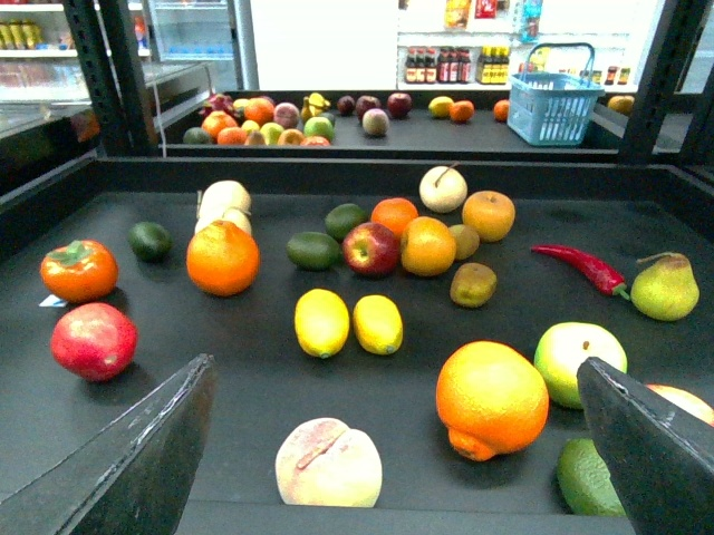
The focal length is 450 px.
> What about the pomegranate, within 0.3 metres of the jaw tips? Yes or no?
no
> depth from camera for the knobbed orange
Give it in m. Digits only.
0.367
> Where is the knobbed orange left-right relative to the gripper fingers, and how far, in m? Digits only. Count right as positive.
0.103
